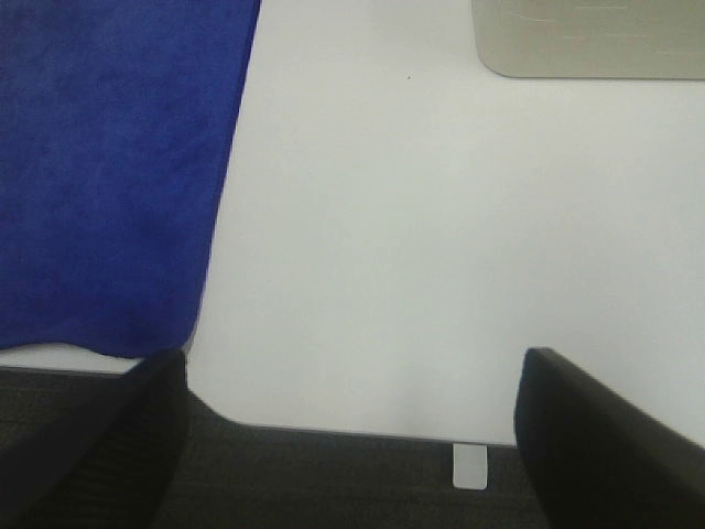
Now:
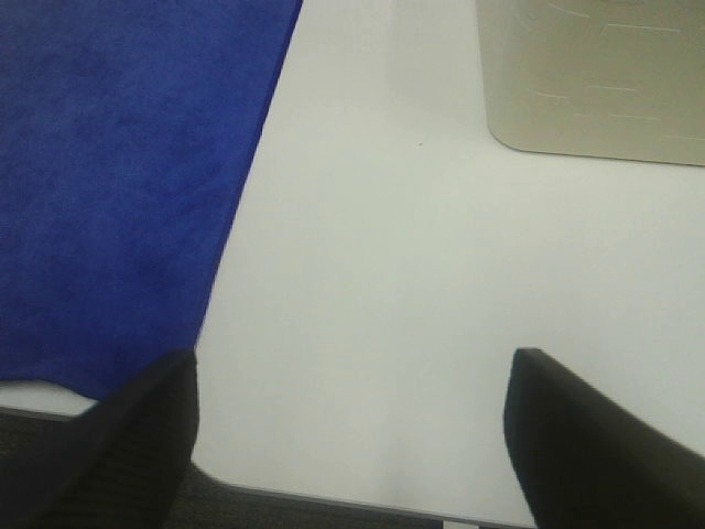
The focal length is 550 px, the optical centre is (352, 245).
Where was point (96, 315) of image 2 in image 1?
[103, 277]
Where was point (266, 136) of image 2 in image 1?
[250, 81]
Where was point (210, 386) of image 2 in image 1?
[219, 336]
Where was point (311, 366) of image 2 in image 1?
[313, 311]
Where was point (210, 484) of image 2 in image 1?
[228, 425]
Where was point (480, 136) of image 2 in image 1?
[470, 64]
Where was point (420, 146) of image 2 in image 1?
[408, 79]
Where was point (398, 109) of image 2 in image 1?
[384, 41]
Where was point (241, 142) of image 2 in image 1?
[226, 90]
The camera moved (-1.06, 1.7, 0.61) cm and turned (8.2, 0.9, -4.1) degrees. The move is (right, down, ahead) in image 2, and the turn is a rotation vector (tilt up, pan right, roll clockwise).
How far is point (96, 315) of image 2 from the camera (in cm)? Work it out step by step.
Match in image 1: (103, 277)
Lens distortion: small
Without the rotation = (103, 277) rotated by (-8.2, -0.9, 4.1) degrees = (84, 339)
Disparity in y = 339 - 315 = 24 px
Pixels from centre = 339 - 245 = 94 px
Depth = (focal length * move down - pixels from centre * move ahead) / disparity = (550 * 1.7 - 94 * 0.61) / 24 = (935 - 57.34) / 24 = 877.66 / 24 = 36.6 cm
